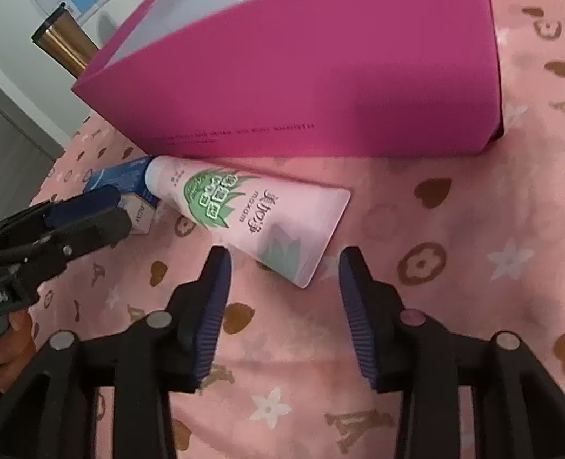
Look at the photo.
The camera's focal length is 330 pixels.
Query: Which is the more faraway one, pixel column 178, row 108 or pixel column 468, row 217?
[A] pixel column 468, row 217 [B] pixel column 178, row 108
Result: B
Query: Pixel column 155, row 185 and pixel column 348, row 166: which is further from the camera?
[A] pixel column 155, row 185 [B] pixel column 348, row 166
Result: A
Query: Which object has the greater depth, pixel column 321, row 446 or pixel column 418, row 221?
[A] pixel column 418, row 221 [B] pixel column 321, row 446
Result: A
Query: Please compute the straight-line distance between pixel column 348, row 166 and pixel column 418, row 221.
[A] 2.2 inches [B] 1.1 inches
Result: A
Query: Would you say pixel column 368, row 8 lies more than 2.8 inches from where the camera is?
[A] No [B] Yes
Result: B
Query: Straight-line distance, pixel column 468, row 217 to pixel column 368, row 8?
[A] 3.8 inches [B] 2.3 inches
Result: A
